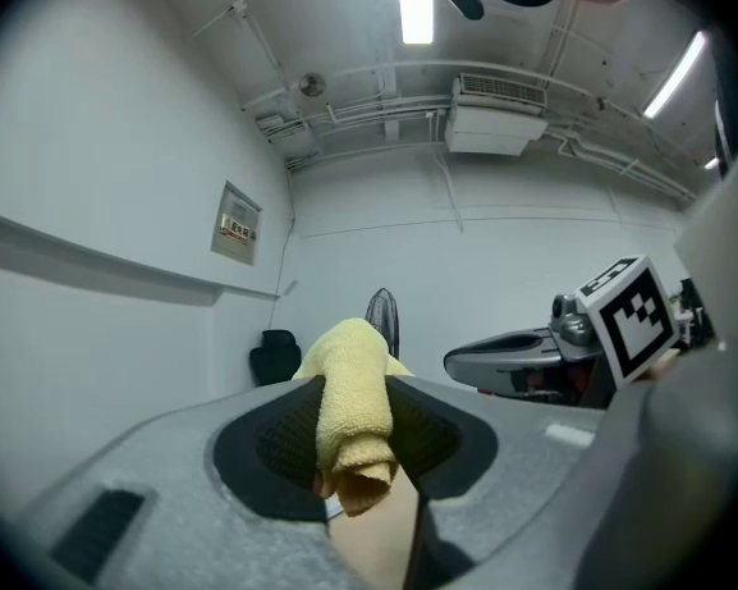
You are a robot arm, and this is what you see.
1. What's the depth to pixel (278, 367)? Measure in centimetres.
150.8cm
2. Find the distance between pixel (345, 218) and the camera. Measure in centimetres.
193.6cm
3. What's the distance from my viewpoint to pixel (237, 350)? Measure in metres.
1.295m
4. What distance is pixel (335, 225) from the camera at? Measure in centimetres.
194.3cm
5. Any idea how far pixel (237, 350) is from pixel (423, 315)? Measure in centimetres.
159.8cm
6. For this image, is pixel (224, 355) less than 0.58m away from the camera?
Nope
